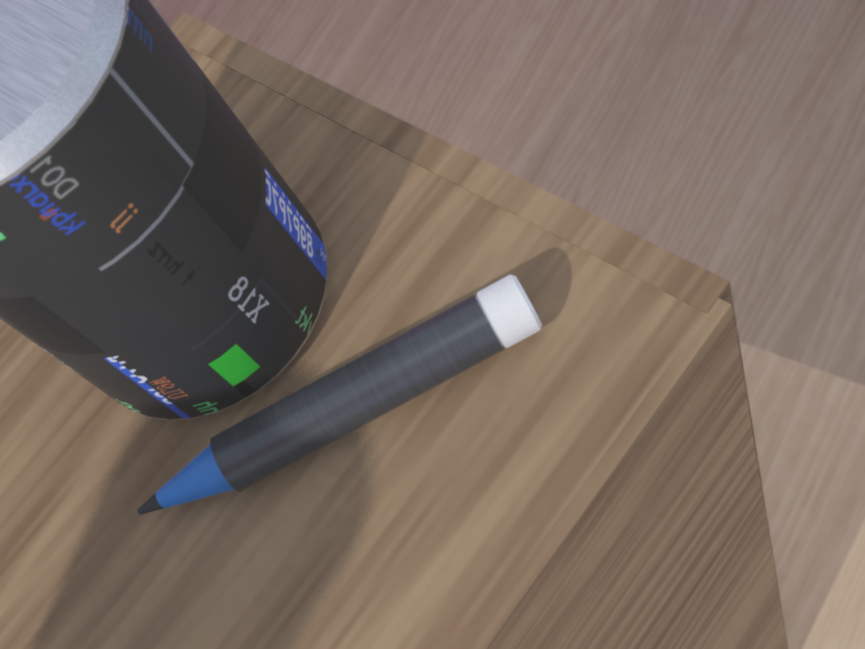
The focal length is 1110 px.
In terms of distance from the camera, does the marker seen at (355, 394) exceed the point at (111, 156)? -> yes
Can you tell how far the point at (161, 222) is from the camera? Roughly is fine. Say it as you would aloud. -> twenty-three centimetres
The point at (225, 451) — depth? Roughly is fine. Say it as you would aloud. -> twenty-seven centimetres
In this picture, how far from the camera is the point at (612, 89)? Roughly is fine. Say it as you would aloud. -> one hundred eighty-nine centimetres
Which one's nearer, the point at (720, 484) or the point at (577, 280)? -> the point at (577, 280)
